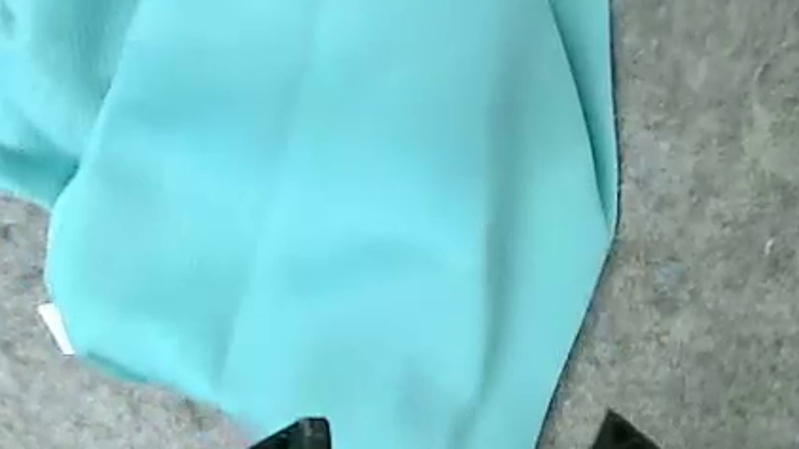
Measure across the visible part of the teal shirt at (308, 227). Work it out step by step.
True size ≈ 15.4 cm
Opposite edges: (48, 227), (614, 227)
Size in the image = 614 − 48 = 566 px
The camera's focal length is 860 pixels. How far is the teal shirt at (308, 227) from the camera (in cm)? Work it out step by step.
Distance from the camera = focal length × true size ÷ size in the image = 860 × 15.4 ÷ 566 = 23.4 cm
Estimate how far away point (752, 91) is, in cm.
22.4
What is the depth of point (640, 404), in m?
0.245
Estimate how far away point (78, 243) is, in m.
0.238
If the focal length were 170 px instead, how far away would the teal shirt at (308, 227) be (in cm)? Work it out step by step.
Distance from the camera = focal length × true size ÷ size in the image = 170 × 15.4 ÷ 566 = 4.6 cm
